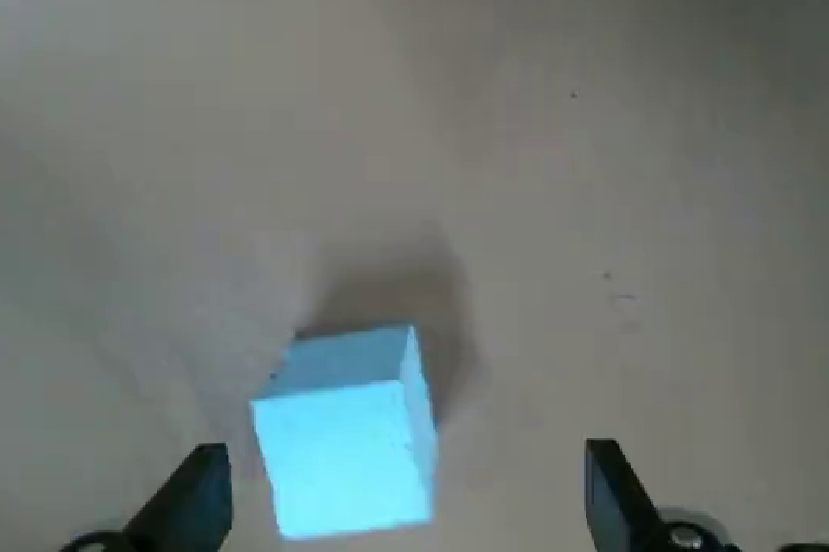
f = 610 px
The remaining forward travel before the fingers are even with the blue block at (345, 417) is 2.7 in.
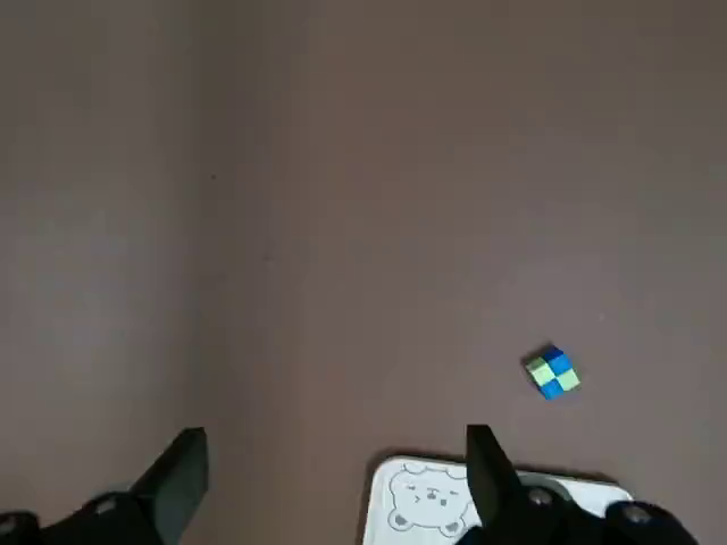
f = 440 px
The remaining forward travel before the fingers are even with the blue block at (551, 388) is 12.2 in.
